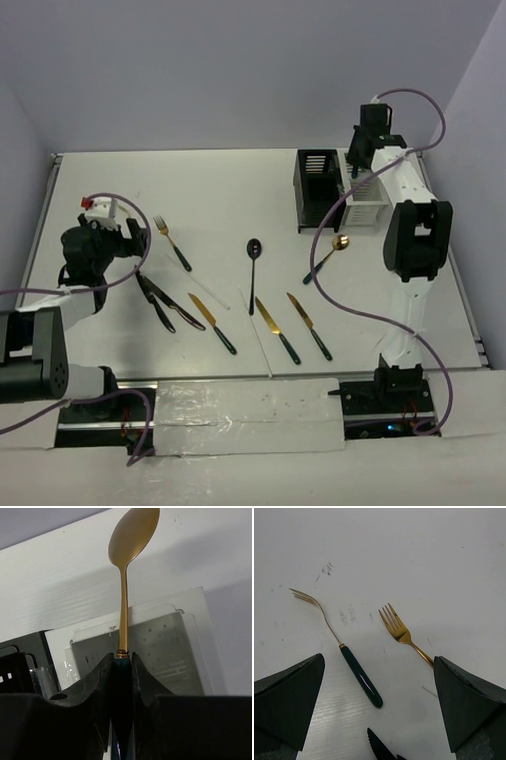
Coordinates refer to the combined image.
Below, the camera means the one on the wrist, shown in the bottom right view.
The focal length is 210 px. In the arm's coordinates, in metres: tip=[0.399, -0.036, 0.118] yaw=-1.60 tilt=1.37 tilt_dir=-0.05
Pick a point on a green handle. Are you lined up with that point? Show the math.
Green handle: pixel (361, 678)
Going straight down, the gripper lands at: (372, 690)
Offset right in the image ≈ -0.013 m
Offset up in the image ≈ 0.014 m
Image right, in the arm's axes = (cos(yaw), sin(yaw)) = (cos(-1.60), sin(-1.60)) = (-0.029, -1.000)
Image up, in the arm's axes = (-sin(yaw), cos(yaw)) = (1.000, -0.029)
Move = offset right × image right + offset up × image up = -0.013 × (-0.029, -1.000) + 0.014 × (1.000, -0.029) = (0.014, 0.013) m
New position = tip + move = (0.399, -0.036) + (0.014, 0.013) = (0.413, -0.023) m
Distance to move = √(0.014² + 0.013²) = 0.019 m
Lined up (within 0.02 m)? 0.019 < 0.02, so yes
